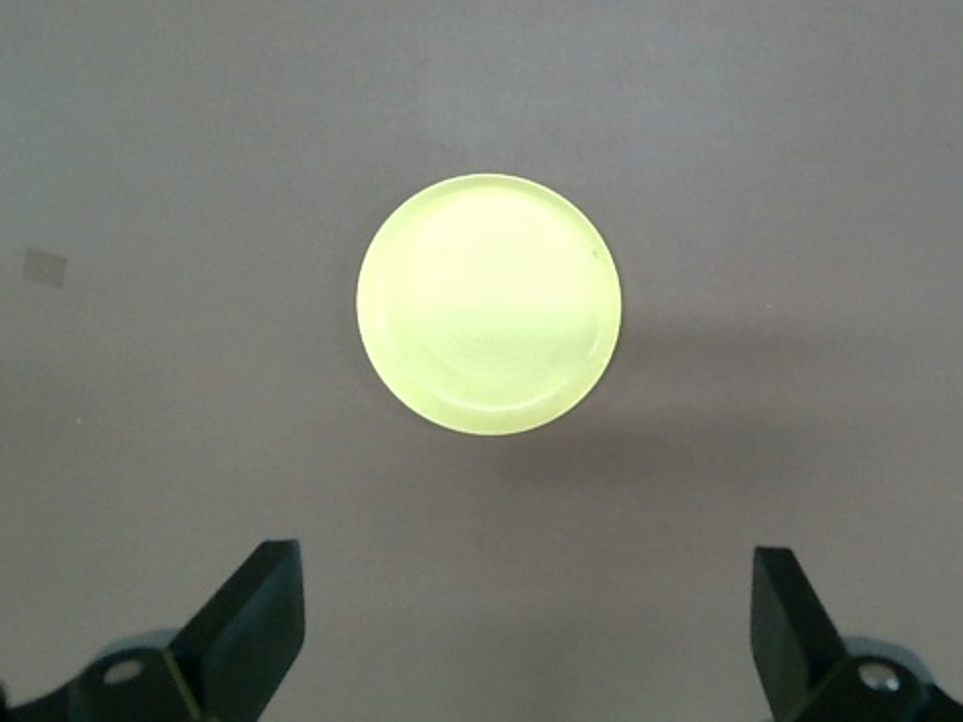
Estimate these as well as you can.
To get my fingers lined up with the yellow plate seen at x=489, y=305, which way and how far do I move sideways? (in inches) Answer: Left by 2.1in.
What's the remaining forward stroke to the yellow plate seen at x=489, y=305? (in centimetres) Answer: 39.4cm.
